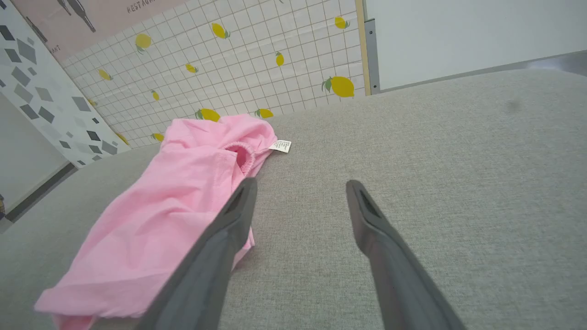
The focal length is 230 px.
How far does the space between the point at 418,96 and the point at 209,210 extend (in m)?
0.333

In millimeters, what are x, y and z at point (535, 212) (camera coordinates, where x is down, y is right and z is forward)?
(36, 178, 159)

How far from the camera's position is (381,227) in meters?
0.080

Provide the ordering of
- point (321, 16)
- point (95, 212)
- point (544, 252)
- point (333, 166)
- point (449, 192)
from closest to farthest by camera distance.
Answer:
point (544, 252)
point (449, 192)
point (333, 166)
point (95, 212)
point (321, 16)

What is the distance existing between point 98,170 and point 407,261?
636 mm

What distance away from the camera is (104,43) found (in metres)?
0.865

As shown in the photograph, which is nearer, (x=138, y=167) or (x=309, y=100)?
(x=138, y=167)

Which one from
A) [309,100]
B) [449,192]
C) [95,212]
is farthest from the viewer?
[309,100]

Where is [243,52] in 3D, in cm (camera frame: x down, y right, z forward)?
(-40.8, -18.4, 83.0)

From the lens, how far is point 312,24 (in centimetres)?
74.0

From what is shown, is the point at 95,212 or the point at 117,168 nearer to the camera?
the point at 95,212

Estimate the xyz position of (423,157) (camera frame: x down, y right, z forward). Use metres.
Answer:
(-0.006, 0.132, 0.229)

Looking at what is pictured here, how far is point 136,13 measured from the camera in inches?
30.83

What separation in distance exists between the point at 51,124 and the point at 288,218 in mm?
1662

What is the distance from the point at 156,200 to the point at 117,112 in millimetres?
1163

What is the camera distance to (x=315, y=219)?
0.207 metres

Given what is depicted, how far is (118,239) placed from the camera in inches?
7.22

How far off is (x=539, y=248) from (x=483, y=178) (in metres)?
0.067

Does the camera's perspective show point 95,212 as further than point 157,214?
Yes

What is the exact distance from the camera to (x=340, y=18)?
717 mm

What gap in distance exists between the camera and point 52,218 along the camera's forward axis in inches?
14.79

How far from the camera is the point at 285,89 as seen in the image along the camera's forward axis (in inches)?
35.18

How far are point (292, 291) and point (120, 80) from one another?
118.6cm
